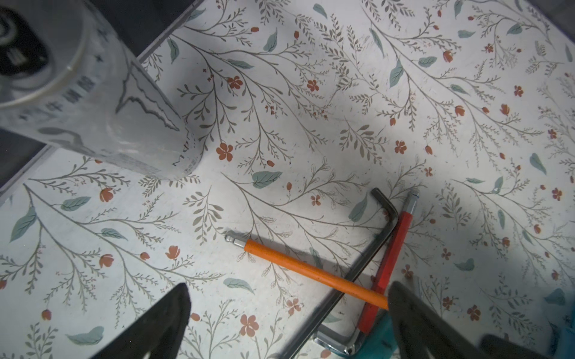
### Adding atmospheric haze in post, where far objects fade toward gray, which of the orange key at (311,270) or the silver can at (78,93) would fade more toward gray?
the orange key

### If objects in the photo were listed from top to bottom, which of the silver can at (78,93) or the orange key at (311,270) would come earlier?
the silver can

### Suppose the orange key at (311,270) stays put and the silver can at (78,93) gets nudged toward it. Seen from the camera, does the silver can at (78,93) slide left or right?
right

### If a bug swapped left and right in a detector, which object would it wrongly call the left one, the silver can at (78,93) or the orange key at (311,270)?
the orange key

